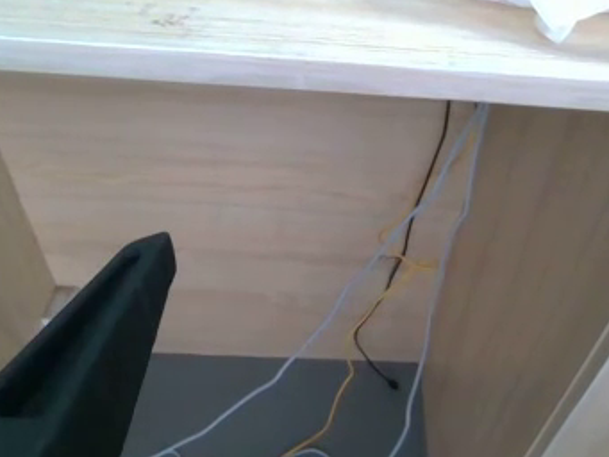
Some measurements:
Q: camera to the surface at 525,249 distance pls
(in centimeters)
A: 65.0 centimeters
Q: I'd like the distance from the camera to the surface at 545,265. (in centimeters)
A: 59.2 centimeters
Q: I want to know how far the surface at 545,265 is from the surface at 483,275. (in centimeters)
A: 22.7 centimeters
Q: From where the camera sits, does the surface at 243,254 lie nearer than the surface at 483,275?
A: No
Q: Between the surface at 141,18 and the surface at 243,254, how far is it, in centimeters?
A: 78.5 centimeters
